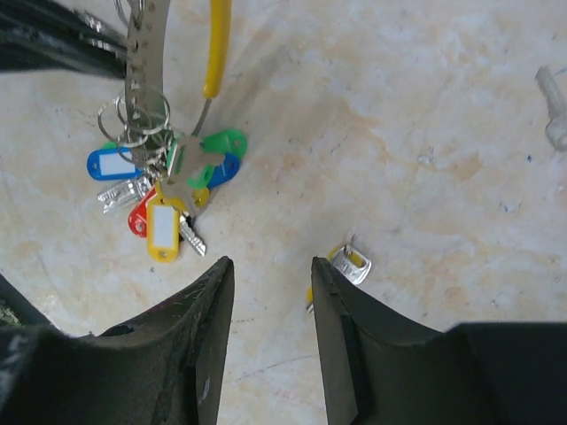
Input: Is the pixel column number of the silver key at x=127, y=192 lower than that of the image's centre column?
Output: yes
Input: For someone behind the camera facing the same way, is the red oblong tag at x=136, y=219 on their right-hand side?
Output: no
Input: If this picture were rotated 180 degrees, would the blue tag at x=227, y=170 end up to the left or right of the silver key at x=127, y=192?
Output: left
